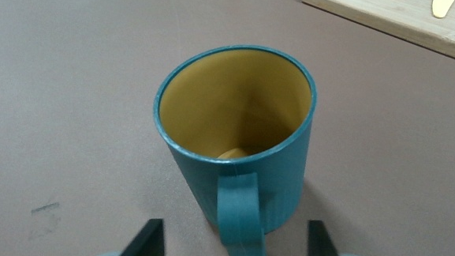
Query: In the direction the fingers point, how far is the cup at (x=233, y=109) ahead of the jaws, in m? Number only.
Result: 0.057
